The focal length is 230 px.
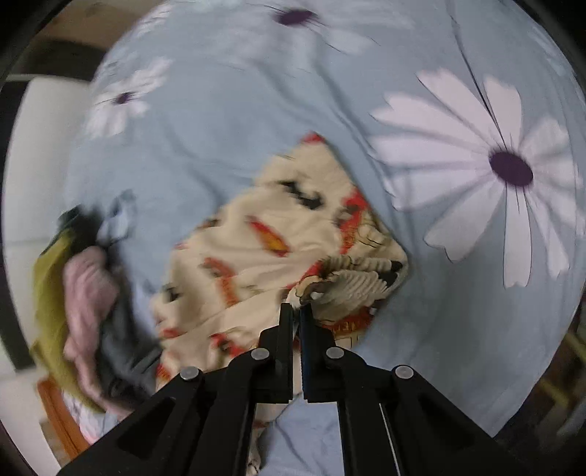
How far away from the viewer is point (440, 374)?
0.476 ft

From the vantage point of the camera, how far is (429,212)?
0.14 metres

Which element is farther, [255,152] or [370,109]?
[255,152]

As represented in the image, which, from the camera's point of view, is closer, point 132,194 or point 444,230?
point 444,230

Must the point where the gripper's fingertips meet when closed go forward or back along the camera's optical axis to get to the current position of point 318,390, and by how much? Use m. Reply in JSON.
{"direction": "back", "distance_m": 0.065}

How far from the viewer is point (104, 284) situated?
9.31 inches

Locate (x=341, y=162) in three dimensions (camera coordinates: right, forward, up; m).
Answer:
(0.038, 0.162, 0.070)

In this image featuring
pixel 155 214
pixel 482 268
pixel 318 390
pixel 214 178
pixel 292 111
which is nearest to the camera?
pixel 318 390

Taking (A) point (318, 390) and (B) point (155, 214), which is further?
(B) point (155, 214)

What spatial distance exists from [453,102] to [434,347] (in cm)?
19.7

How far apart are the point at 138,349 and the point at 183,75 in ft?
1.24

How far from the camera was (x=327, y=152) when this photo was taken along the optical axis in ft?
0.54

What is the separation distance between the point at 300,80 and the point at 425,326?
23.3 centimetres

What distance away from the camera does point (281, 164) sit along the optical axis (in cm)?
17.6

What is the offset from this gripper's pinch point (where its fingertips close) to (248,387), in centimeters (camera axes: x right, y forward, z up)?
(-1.5, -6.9, -0.5)

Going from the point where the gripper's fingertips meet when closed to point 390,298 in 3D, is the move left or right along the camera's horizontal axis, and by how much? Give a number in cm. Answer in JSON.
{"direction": "right", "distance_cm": 7.4}

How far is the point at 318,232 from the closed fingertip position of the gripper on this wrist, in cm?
6.8

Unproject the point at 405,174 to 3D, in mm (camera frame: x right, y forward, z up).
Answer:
(83, 143, 57)

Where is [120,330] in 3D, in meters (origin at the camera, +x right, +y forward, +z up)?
(-0.245, 0.239, -0.109)

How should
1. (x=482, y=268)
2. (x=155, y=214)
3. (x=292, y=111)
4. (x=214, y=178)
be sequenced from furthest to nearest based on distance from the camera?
(x=155, y=214)
(x=214, y=178)
(x=292, y=111)
(x=482, y=268)

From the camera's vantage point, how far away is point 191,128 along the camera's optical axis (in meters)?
0.20

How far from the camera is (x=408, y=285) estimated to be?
0.504 feet

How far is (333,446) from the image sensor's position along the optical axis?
0.20 m

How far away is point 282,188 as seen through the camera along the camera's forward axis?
176 millimetres

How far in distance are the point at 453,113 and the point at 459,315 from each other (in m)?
0.16

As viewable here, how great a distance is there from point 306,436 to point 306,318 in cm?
23.0

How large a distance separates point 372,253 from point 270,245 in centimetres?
7.7
